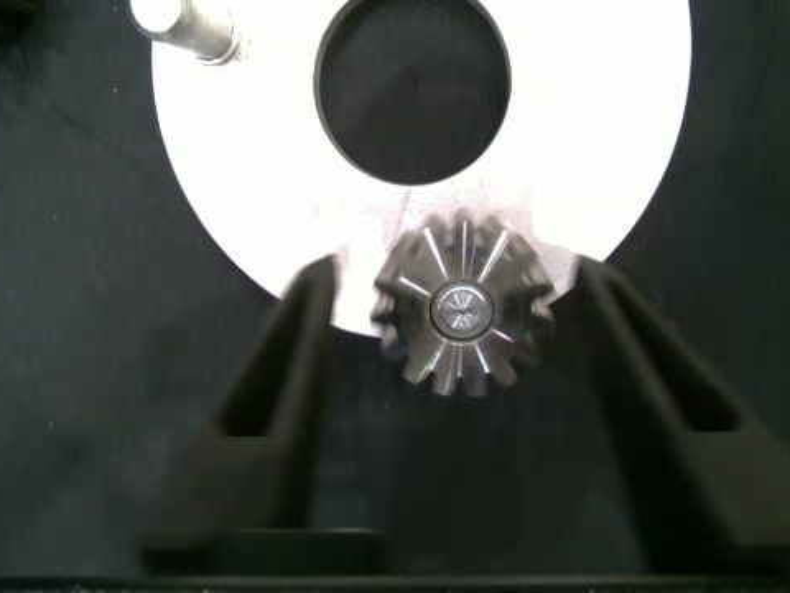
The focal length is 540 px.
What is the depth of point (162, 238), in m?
0.16
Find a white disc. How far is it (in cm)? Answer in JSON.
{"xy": [565, 178], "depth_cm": 13.8}
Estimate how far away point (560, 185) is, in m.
0.14
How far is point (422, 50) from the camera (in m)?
0.14
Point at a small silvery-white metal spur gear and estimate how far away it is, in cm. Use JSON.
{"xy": [461, 313], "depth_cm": 11.3}
